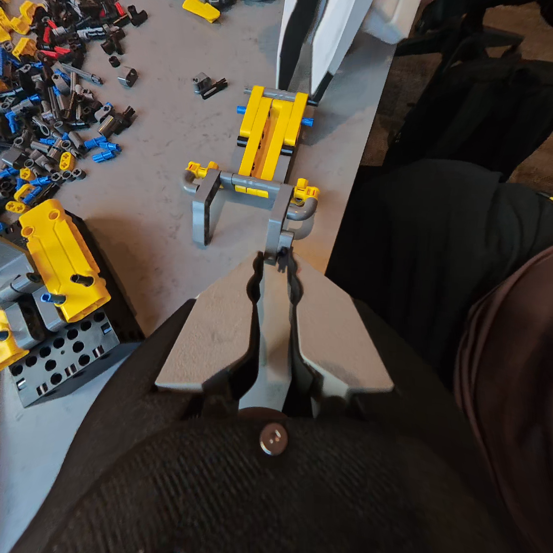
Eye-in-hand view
Ranking the point at (x=421, y=309) and the yellow build located at (x=60, y=263) by depth, the farther comes out as the point at (x=421, y=309).
The black perforated block located at (x=60, y=365) lies at roughly 123 millimetres from the camera.
The z-distance from the camera to the point at (x=486, y=15) is 1047 millimetres.
The distance between the lens and the point at (x=472, y=251) is 235 millimetres.
